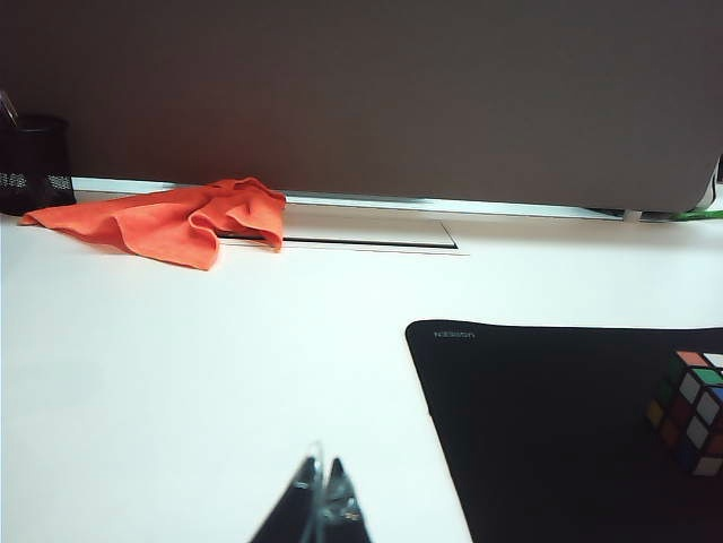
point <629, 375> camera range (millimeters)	416
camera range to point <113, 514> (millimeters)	264
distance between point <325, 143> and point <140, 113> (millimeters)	229
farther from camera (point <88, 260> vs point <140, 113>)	point <140, 113>
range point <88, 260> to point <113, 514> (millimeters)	313
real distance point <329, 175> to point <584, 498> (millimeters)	511
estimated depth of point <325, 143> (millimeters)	677
